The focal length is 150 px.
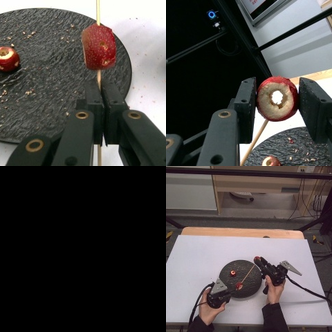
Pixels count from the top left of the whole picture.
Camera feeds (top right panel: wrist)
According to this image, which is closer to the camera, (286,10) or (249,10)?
(286,10)

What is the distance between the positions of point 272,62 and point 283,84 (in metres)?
1.953

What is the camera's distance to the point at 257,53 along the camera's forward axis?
5.601 feet

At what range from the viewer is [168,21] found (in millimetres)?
1341

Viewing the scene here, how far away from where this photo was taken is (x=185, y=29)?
55.78 inches

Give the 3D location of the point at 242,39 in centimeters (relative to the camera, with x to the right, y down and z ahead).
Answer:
(-6.4, -46.6, 160.9)

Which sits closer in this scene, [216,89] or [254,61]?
[216,89]

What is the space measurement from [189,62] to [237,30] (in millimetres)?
571

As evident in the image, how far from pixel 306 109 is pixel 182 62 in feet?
4.674

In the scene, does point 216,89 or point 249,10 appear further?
point 249,10

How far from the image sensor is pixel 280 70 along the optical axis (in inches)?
78.62

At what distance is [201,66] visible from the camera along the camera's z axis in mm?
1463

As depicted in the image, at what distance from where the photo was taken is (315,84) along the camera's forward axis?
9.2 cm

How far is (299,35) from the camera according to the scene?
160.9cm

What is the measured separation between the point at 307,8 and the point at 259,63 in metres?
0.743

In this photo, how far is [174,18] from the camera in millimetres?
1369

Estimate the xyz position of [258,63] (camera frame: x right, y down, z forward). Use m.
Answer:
(0.120, -0.226, 1.721)
